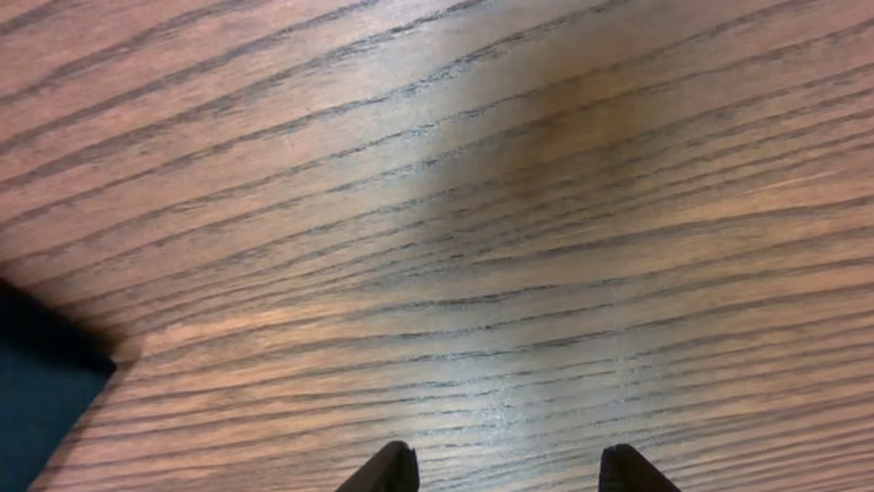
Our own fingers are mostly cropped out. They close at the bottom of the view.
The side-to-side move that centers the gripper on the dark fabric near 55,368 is 135 millimeters to the left.
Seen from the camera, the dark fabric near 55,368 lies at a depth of 153 millimeters.
